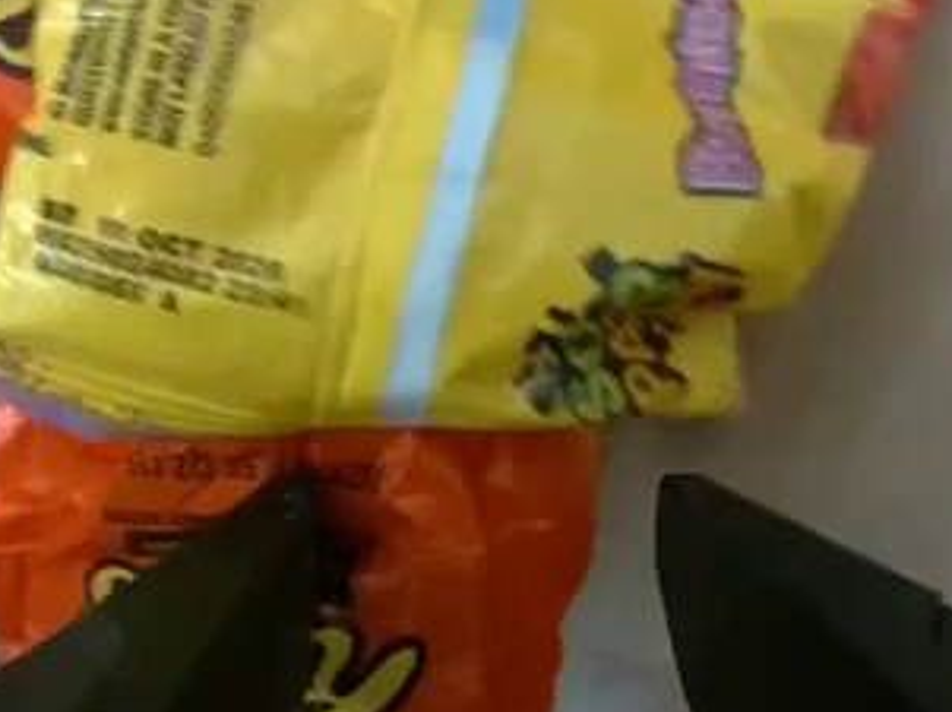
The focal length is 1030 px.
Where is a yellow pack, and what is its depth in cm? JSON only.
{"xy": [482, 11], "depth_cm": 7.8}
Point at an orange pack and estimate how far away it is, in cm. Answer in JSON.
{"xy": [460, 507], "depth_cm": 9.3}
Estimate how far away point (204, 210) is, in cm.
8.2
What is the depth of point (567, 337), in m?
0.084
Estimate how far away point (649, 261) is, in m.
0.082
